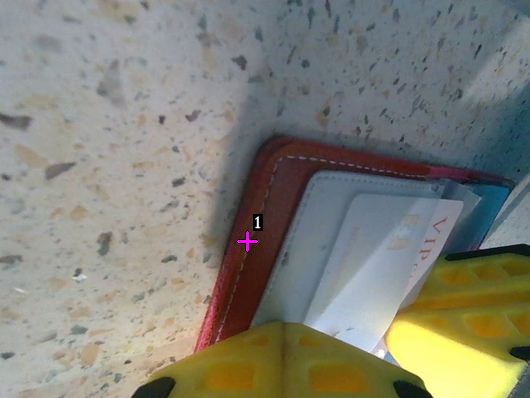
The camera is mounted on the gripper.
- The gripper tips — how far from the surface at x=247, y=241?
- 1.5 inches
